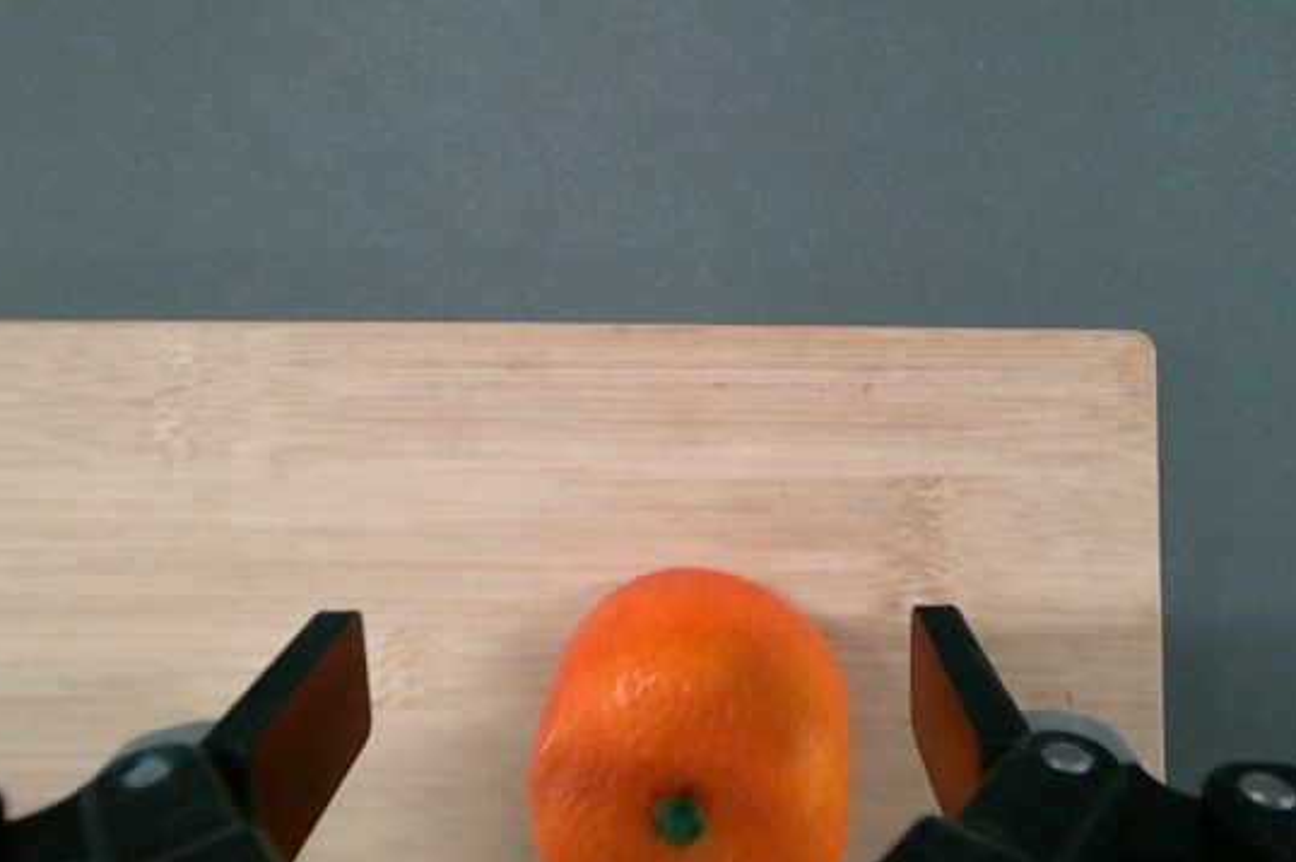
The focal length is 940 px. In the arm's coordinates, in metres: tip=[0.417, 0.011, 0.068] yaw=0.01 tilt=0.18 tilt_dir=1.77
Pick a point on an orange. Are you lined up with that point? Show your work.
Orange: at (694, 740)
Going straight down, the gripper lands at: (644, 663)
Offset right in the picture: about 0.009 m
Offset up in the picture: about -0.011 m
Picture right, in the arm's axes = (cos(yaw), sin(yaw)) = (cos(0.01), sin(0.01)) = (1.000, 0.010)
Picture up, in the arm's axes = (-sin(yaw), cos(yaw)) = (-0.010, 1.000)
Move = offset right * picture right + offset up * picture up = 0.009 * (1.000, 0.010) + (-0.011) * (-0.010, 1.000) = (0.009, -0.011) m
Target = tip + move = (0.417, 0.011) + (0.009, -0.011) = (0.426, 0.000) m
Distance to move = sqrt(0.009^2 + (-0.011)^2) = 0.014 m
Lined up (within 0.02 m)? 0.014 < 0.02, so yes
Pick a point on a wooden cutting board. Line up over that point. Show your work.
Wooden cutting board: at (526, 451)
Going straight down, the gripper lands at: (644, 663)
Offset right in the picture: about -0.034 m
Offset up in the picture: about 0.036 m
Picture right, in the arm's axes = (cos(yaw), sin(yaw)) = (cos(0.01), sin(0.01)) = (1.000, 0.010)
Picture up, in the arm's axes = (-sin(yaw), cos(yaw)) = (-0.010, 1.000)
Move = offset right * picture right + offset up * picture up = -0.034 * (1.000, 0.010) + 0.036 * (-0.010, 1.000) = (-0.034, 0.036) m
Target = tip + move = (0.417, 0.011) + (-0.034, 0.036) = (0.383, 0.047) m
Distance to move = sqrt((-0.034)^2 + 0.036^2) = 0.050 m
Lined up already (within 0.02 m)? 0.050 >= 0.02, so no
